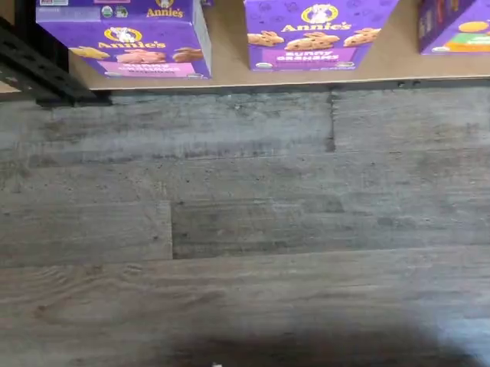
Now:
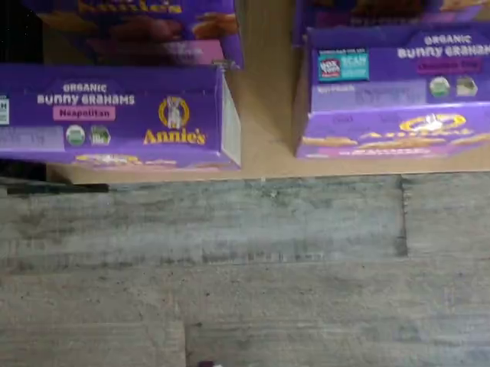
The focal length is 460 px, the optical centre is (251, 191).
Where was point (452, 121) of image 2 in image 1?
[331, 12]
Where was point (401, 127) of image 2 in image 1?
[302, 18]
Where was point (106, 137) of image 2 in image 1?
[125, 13]
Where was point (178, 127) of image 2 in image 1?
[167, 7]
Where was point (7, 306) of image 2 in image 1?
[34, 191]
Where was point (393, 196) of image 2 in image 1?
[324, 108]
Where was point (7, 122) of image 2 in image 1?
[66, 4]
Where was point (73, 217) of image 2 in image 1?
[86, 124]
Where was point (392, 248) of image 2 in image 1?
[323, 146]
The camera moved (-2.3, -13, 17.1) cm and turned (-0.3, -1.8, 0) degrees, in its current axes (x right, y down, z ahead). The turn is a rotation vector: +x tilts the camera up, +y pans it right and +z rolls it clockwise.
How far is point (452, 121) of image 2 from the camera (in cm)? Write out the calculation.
In image 1: (331, 12)
Lens distortion: small
With the camera's turn undone = (331, 12) rotated by (0.3, 1.8, 0) degrees = (346, 8)
Disparity in y = 8 − 121 = -113 px
Pixels from centre = 8 − 191 = -183 px
Depth = (focal length × move down − pixels from centre × move ahead) ÷ disparity = (460 × (-13) − (-183) × 17.1) ÷ (-113) = (-5980 − (-3129.3)) ÷ (-113) = -2850.7 ÷ (-113) = 25.2 cm
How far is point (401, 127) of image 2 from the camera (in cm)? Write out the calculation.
In image 1: (302, 18)
Lens distortion: small
With the camera's turn undone = (302, 18) rotated by (0.3, 1.8, 0) degrees = (317, 15)
Disparity in y = 15 − 127 = -112 px
Pixels from centre = 15 − 191 = -176 px
Depth = (focal length × move down − pixels from centre × move ahead) ÷ disparity = (460 × (-13) − (-176) × 17.1) ÷ (-112) = (-5980 − (-3009.6)) ÷ (-112) = -2970.4 ÷ (-112) = 26.5 cm
